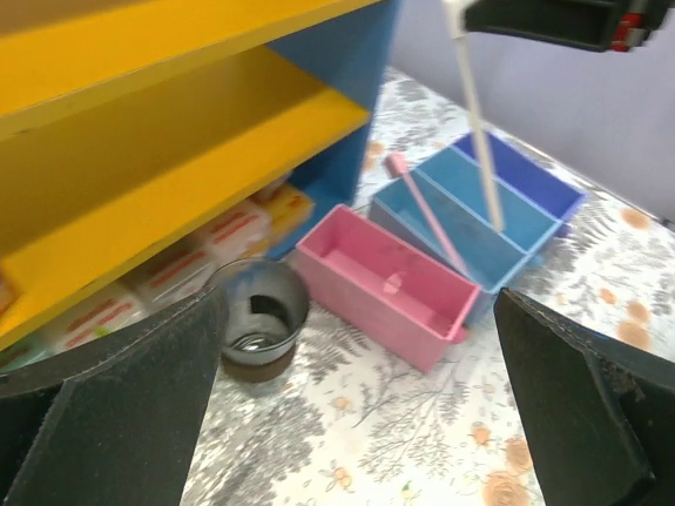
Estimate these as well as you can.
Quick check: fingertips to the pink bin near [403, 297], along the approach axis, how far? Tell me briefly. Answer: About 19 cm along the axis.
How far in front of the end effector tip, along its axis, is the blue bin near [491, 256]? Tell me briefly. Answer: It's 24 cm.
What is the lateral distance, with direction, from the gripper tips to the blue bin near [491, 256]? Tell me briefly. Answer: From here, 14 cm to the right.
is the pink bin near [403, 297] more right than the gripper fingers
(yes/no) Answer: Yes.
